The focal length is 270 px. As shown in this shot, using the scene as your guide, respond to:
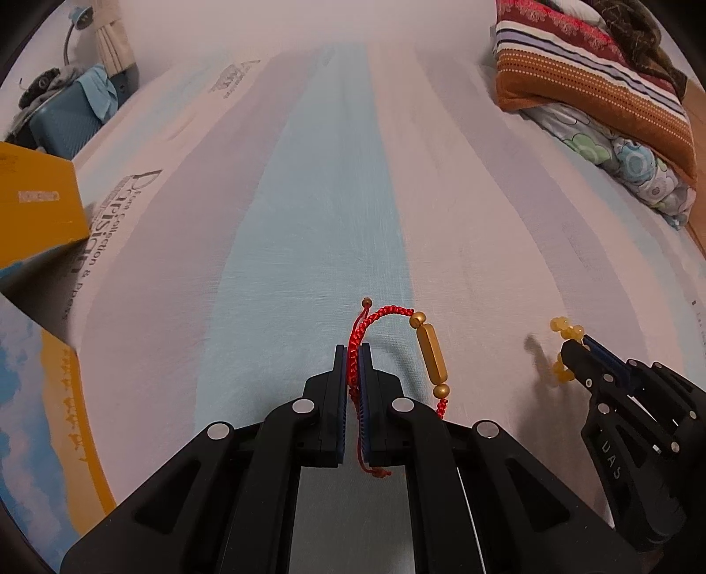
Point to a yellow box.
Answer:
(31,208)

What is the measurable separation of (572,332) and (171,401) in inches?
10.65

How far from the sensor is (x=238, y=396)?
0.150 metres

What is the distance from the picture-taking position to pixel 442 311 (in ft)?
0.618

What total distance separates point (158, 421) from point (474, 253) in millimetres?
284

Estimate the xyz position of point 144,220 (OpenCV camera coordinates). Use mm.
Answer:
(-239, -80, 241)

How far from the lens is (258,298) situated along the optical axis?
189 millimetres

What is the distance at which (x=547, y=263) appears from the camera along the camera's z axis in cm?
22.1

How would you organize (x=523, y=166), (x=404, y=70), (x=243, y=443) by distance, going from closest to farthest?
(x=243, y=443) < (x=523, y=166) < (x=404, y=70)

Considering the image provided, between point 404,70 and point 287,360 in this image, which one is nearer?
point 287,360

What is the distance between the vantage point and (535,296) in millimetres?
198

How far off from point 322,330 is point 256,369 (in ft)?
0.167

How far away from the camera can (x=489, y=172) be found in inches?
12.21

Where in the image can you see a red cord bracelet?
(430, 353)

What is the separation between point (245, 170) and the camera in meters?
0.288

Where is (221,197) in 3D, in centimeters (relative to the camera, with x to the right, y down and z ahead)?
(-13.9, -10.0, 25.8)

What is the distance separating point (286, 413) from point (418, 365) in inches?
4.43

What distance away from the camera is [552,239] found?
24.3cm

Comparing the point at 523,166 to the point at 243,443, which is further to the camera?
the point at 523,166
